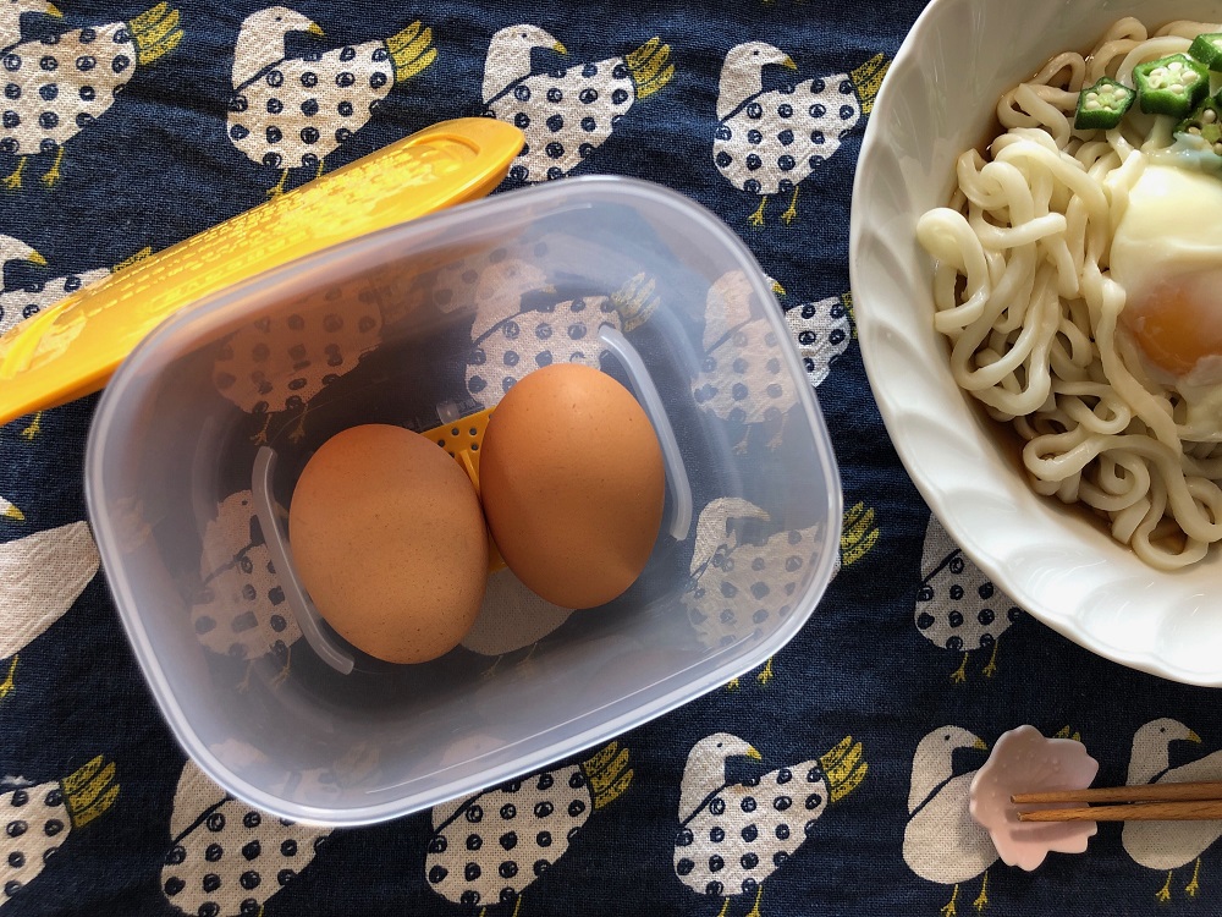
viewer distance to the clear plastic container ... 12.2 inches
the pink flower chopstick rest camera depth ... 12.6 inches
the brown egg at x=572, y=483 depth ... 10.8 inches
the brown egg at x=572, y=483 - width ... 1.7 inches
Euclidean distance the clear plastic container at x=435, y=373 to the green okra slice at x=1171, y=84 ... 7.5 inches
the green okra slice at x=1171, y=84 distance from viewpoint ... 11.3 inches
